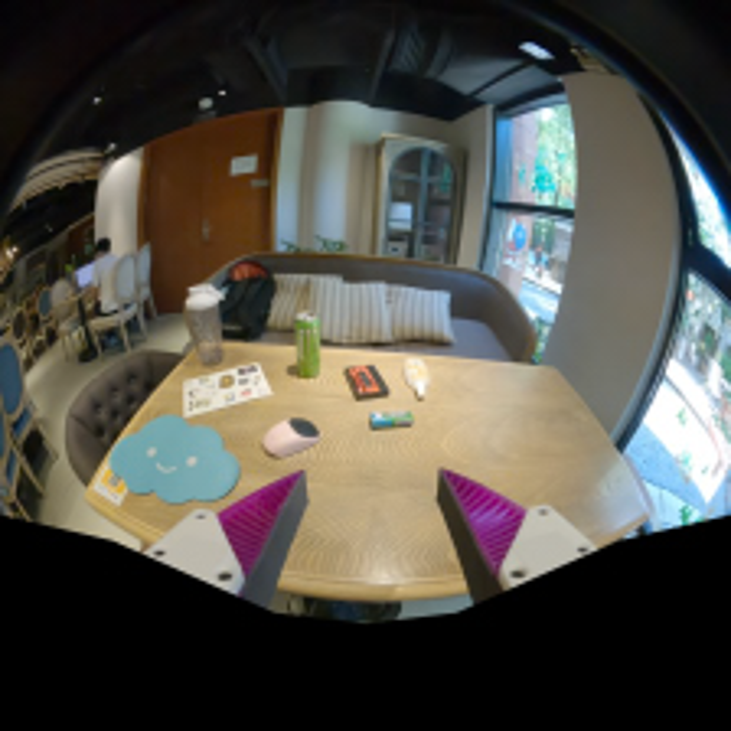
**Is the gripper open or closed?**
The gripper is open.

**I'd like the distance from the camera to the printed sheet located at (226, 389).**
62.1 cm

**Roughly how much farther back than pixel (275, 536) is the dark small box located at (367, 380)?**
57.9 cm

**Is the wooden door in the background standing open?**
No, the wooden door is closed.

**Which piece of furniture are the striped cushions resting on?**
The sofa behind the table

